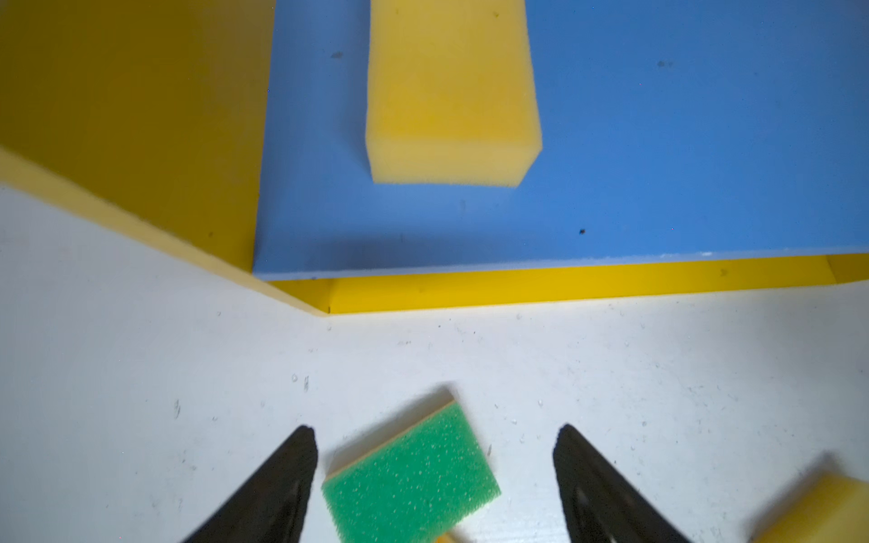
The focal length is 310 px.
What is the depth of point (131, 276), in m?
0.262
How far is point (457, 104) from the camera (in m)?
0.125
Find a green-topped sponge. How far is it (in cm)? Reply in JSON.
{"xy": [414, 475], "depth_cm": 22.3}
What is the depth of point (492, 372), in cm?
26.5
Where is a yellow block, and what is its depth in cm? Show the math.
Position in the image: (451, 93)
Edge pixels: (367, 93), (535, 93)
Size in the image = 535 - 367 = 168 px
True size ≈ 7.0 cm
Depth = focal length * true size / size in the image = 310 * 7.0 / 168 = 12.9 cm
